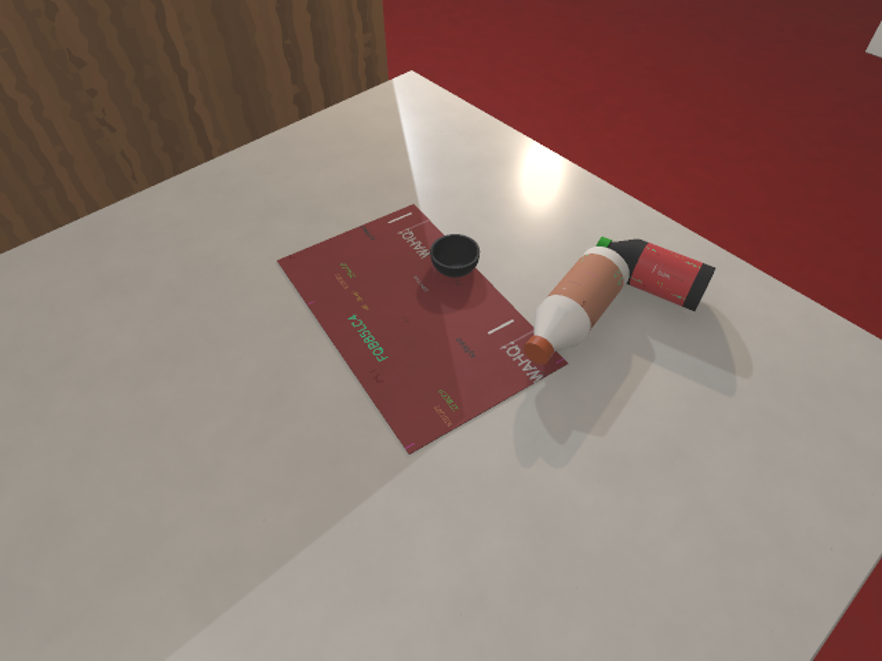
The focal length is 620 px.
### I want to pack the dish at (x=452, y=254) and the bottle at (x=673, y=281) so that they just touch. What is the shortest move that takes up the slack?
0.140 metres

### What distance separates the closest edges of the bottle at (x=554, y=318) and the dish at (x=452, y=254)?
0.105 metres

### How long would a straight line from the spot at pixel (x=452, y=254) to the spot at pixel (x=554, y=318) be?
0.192 metres

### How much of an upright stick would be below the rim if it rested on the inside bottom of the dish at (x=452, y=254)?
0.020 metres

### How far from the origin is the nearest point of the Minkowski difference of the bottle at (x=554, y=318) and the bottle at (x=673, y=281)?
0.006 metres

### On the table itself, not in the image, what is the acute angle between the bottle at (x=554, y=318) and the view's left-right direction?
53°

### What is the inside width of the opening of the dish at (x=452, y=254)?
0.057 metres

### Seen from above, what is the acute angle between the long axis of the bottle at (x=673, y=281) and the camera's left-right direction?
33°

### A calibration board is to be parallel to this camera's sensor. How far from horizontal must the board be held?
40°

